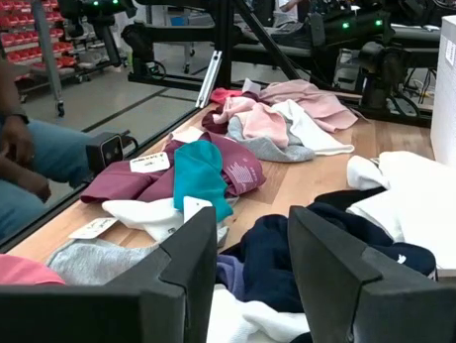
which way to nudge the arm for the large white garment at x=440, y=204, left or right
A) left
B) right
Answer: B)
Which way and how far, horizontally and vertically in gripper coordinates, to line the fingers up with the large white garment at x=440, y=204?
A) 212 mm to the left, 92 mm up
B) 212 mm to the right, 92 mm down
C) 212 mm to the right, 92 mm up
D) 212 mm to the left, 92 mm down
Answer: B)
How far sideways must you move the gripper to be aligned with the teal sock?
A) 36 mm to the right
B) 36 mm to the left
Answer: B)
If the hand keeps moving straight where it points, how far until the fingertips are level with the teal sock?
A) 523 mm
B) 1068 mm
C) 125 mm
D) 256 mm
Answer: D)
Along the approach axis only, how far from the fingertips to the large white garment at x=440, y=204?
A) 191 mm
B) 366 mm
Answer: A)
